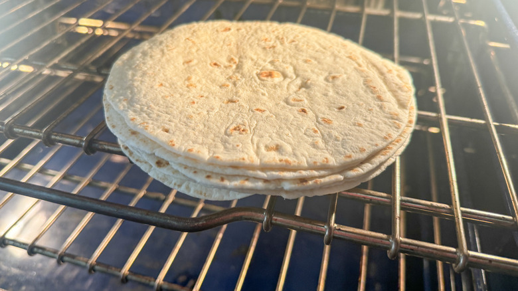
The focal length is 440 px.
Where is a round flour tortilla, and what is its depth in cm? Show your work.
Location: (261, 95)
Edges: (107, 84), (410, 105)
Size in pixels = √((410 − 107)² + (105 − 84)²) = 304 px
True size ≈ 19.5 cm
Depth = focal length × true size ÷ size in pixels = 440 × 19.5 ÷ 304 = 28.2 cm
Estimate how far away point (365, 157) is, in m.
0.24
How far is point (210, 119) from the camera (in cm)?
26.6
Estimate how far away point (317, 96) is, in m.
0.29
